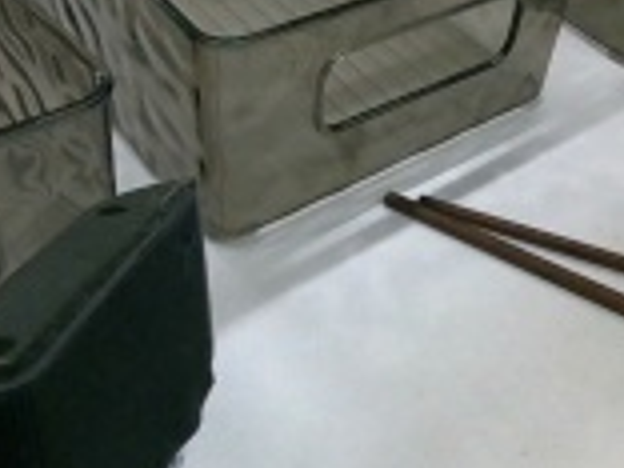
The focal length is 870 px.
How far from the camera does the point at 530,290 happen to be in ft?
0.885

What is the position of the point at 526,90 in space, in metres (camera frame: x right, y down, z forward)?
(0.082, -0.055, 0.324)

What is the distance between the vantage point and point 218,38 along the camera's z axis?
8.79 inches

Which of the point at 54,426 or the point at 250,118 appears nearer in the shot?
the point at 54,426

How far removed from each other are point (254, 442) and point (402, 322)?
56 millimetres

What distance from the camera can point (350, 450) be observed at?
23.2 centimetres

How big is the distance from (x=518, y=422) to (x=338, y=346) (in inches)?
2.16

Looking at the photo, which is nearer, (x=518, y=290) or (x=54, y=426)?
(x=54, y=426)

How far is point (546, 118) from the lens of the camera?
0.329m

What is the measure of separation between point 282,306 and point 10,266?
76mm

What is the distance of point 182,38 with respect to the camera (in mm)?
231

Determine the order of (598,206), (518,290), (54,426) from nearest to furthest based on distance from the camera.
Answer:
1. (54,426)
2. (518,290)
3. (598,206)

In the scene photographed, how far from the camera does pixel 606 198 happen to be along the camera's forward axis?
300 mm

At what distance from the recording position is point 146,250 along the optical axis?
8.6 cm

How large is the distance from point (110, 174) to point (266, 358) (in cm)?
6.7

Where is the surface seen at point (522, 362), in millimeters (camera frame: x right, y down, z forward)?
(62, 37, 251)

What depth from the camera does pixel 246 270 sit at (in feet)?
0.892

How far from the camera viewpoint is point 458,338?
257 millimetres

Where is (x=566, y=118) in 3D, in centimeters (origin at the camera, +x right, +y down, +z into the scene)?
(10.0, -4.6, 33.0)

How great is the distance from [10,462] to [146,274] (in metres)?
0.022

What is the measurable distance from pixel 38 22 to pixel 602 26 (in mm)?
235

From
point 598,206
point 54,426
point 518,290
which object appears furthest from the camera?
point 598,206

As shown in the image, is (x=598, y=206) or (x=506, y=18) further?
(x=506, y=18)
